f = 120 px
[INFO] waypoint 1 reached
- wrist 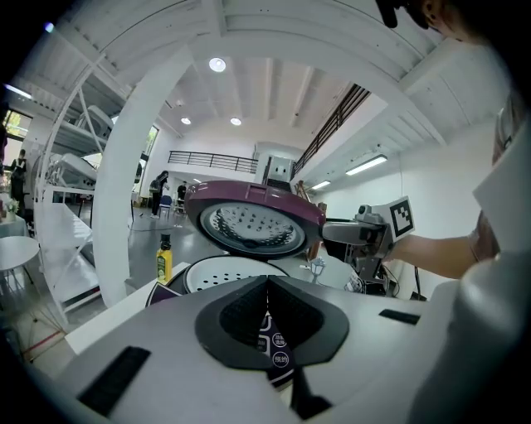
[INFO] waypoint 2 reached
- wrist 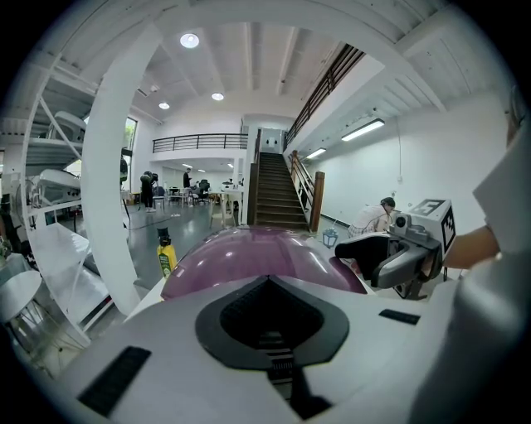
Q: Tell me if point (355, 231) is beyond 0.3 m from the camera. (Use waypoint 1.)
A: No.
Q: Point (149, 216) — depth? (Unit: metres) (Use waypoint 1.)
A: 3.46 m.
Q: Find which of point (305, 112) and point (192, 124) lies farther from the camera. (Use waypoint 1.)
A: Point (192, 124).
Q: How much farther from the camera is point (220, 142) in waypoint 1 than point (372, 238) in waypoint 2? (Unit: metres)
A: 6.23 m.
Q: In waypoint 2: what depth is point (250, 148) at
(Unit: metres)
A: 2.28 m.
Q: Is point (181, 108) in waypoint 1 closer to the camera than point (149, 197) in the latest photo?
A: No.
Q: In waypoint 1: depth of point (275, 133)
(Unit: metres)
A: 6.48 m.
